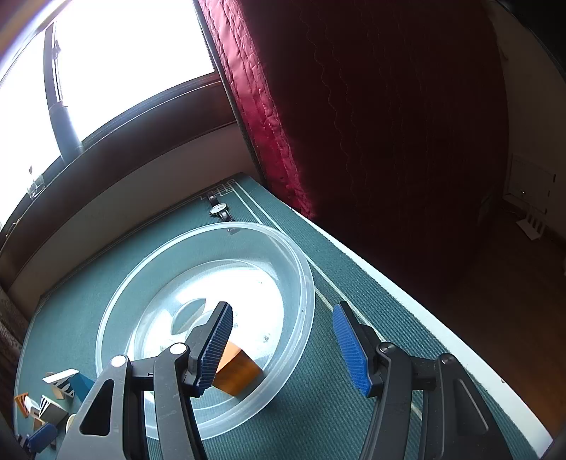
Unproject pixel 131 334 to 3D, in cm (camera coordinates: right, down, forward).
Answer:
(-16.9, 9.4, 18.3)

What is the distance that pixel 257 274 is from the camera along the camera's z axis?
21.5 centimetres

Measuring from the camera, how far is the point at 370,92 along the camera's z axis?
22.6 cm

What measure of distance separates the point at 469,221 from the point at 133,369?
76.7 centimetres

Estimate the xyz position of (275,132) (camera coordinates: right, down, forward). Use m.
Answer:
(-0.013, -0.154, 0.259)

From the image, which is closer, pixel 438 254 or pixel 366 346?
pixel 366 346

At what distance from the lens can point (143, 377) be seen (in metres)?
0.06

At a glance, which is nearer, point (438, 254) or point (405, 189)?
point (405, 189)

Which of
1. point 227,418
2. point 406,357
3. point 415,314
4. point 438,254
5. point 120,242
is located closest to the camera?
point 406,357

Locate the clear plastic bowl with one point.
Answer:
[304, 283]

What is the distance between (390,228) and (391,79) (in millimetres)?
255

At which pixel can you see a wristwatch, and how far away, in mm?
[218,209], 342 mm

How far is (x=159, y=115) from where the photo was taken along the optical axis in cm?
34.4

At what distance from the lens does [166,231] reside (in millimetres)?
355

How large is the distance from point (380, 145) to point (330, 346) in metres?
0.28

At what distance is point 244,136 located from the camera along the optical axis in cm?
37.0

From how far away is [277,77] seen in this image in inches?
7.79

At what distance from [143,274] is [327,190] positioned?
10.35 inches

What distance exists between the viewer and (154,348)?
0.17m
